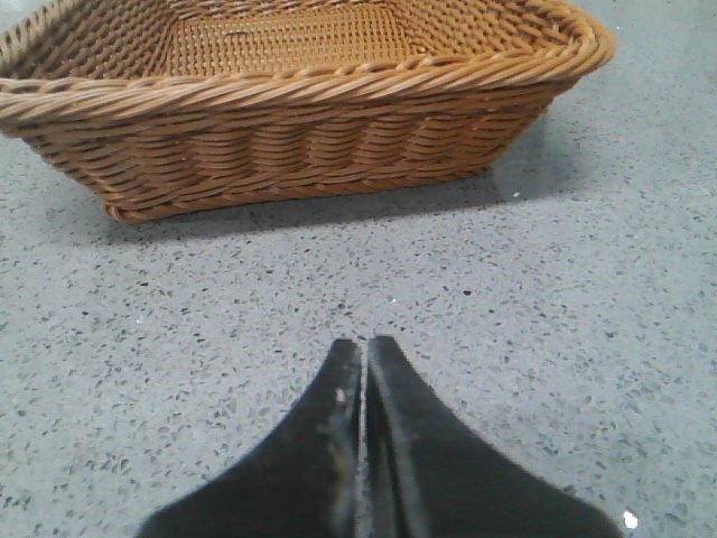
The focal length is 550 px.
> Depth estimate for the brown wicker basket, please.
17.4 centimeters.
